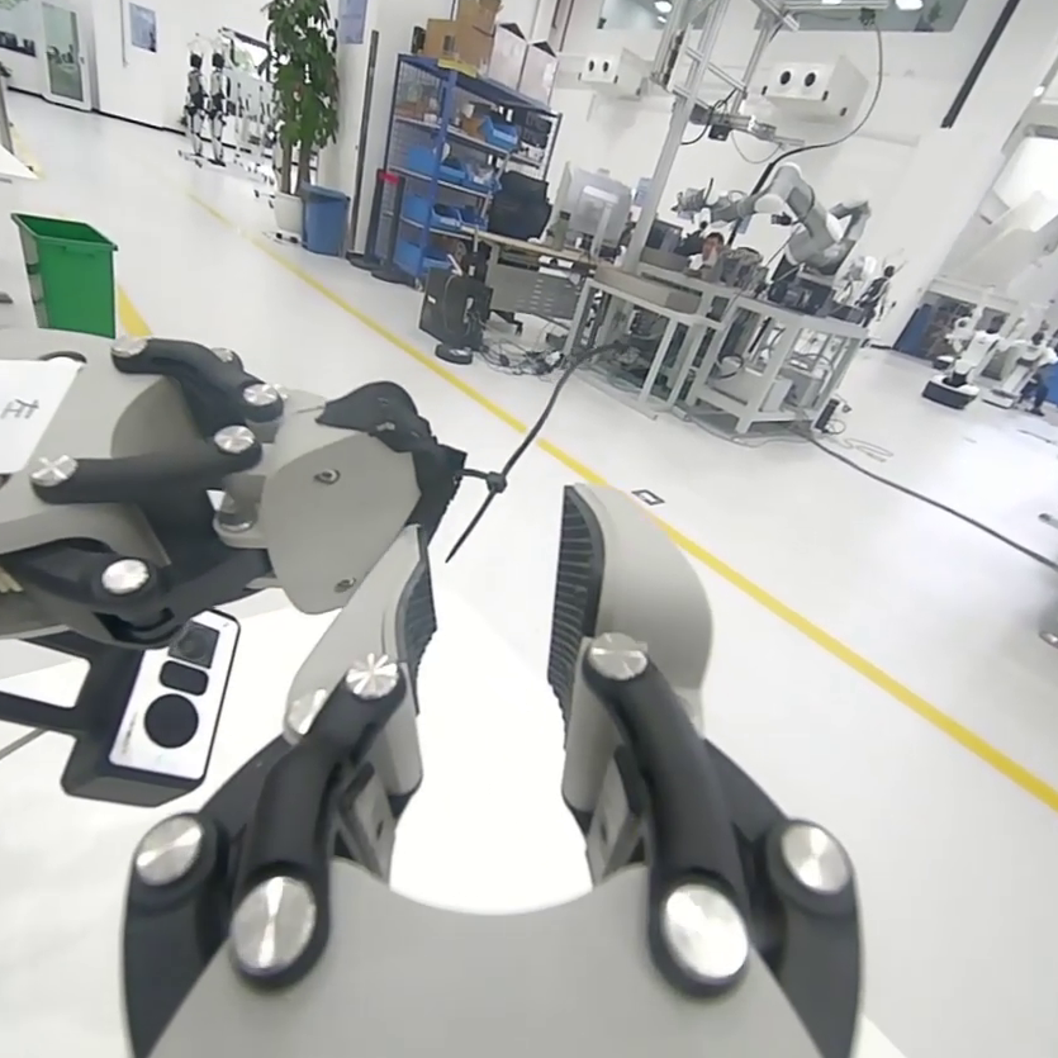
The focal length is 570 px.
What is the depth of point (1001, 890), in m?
1.23
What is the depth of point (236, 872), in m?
0.07
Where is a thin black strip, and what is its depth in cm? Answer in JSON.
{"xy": [982, 57], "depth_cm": 482.6}
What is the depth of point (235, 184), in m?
5.68
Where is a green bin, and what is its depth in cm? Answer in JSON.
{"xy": [70, 257], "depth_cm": 195.0}
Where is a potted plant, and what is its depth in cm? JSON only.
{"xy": [300, 34], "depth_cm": 440.2}
